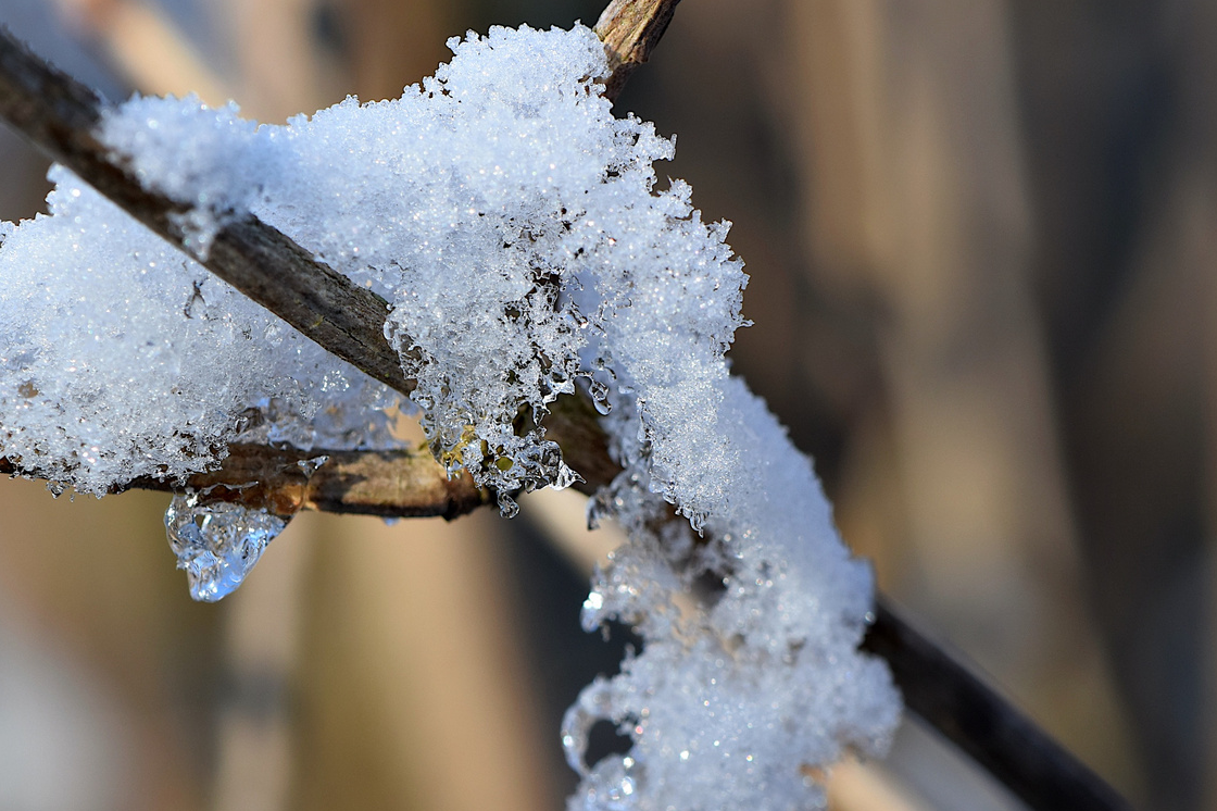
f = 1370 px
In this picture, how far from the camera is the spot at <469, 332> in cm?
6.8 cm
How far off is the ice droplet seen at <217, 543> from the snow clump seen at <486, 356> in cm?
2.0 cm
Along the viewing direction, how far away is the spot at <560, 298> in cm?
6.9 cm
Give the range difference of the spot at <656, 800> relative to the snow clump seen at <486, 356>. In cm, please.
2.0 cm
